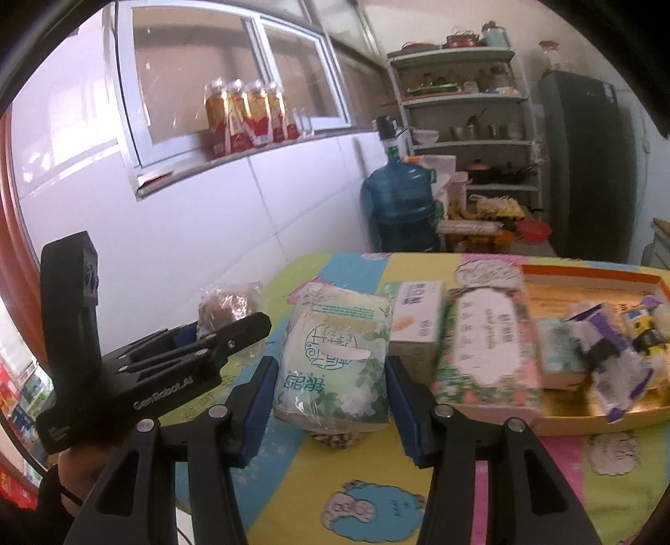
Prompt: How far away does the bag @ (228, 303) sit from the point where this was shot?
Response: About 181 millimetres.

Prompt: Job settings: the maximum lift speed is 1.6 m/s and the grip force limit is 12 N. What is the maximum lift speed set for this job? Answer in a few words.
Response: 1.6 m/s

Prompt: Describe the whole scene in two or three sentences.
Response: A black gripper reaches toward a green and white plastic package on a table with a colourful cartoon-patterned cover. Boxes and an orange-edged tray of wrapped items sit nearby. Behind the table are a white tiled wall with a window, a large blue water bottle, metal shelves of kitchenware and a dark refrigerator.

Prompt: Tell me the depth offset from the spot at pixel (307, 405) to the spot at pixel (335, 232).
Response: Roughly 687 millimetres.

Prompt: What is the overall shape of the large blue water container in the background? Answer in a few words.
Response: A rounded cylinder

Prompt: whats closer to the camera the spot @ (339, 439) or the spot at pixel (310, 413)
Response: The spot at pixel (310, 413) is in front.

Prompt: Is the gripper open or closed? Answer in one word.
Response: Open

